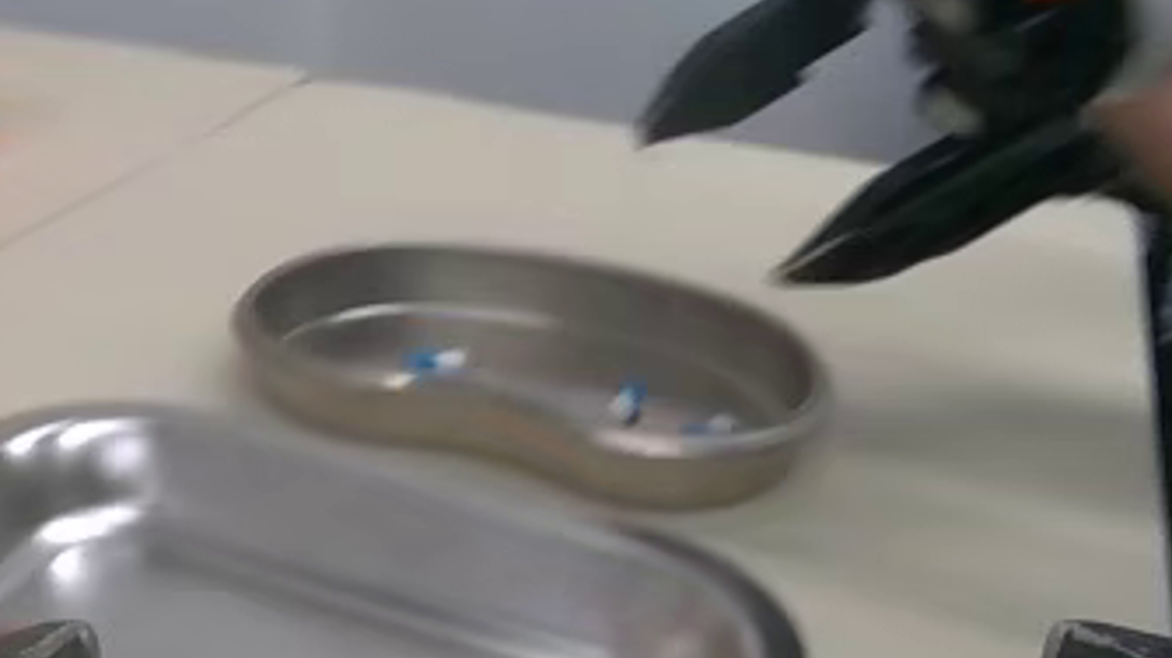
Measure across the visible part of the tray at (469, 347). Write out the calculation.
Physical size ≈ 17.4 cm
Edge pixels: (250, 293), (817, 435)
Size in the image = sqrt((817 - 250)^2 + (435 - 293)^2) = 585 px
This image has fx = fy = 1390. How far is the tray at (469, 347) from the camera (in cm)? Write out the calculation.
Depth = focal length * physical size / size in the image = 1390 * 17.4 / 585 = 41.3 cm
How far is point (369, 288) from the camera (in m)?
0.458
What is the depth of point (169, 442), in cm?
34.5
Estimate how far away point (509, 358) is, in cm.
44.0
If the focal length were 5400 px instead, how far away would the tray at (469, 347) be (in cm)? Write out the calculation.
Depth = focal length * physical size / size in the image = 5400 * 17.4 / 585 = 160.6 cm
